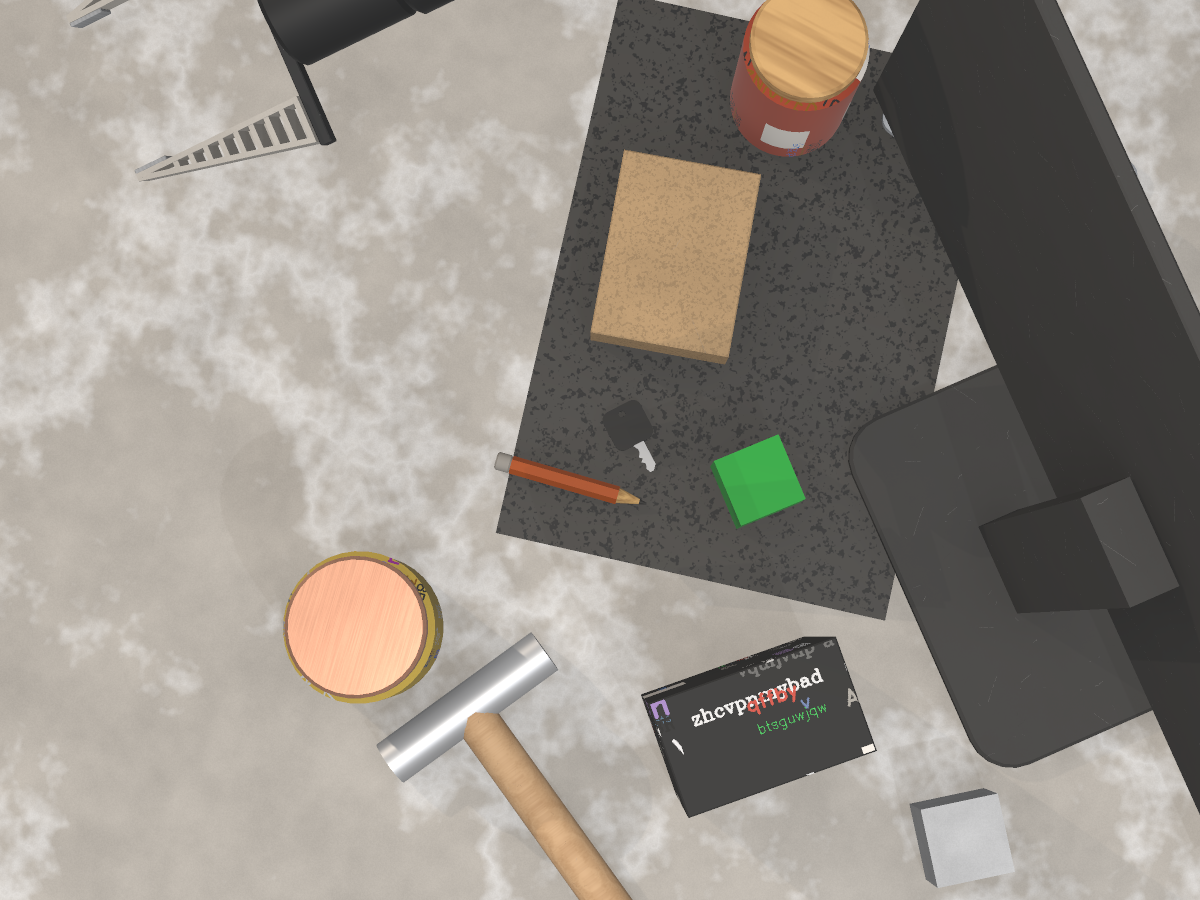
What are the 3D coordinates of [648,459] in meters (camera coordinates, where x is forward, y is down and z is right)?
(1.297, 0.006, 0.029)

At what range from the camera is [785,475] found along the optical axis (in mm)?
1260

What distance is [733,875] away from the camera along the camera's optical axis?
1.280 m

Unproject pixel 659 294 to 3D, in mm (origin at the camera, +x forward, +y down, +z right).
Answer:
(1273, -90, 34)

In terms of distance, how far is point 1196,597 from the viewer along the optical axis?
100.1 centimetres

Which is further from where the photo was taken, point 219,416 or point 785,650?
point 219,416

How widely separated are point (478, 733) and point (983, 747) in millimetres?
292

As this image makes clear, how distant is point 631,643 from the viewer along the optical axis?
50.84 inches

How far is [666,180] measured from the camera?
4.194 ft

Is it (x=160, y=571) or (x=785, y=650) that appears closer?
(x=785, y=650)

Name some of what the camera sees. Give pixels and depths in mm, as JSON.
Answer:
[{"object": "box", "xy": [758, 723], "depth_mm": 1119}, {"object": "hammer", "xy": [506, 761], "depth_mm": 1260}]

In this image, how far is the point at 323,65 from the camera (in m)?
1.319

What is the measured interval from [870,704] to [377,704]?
28.8 cm

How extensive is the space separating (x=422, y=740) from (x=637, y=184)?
1.125ft

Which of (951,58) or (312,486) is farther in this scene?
(312,486)

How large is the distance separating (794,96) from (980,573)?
0.305m

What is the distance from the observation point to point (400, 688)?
1212 millimetres

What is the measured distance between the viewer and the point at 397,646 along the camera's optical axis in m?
1.195
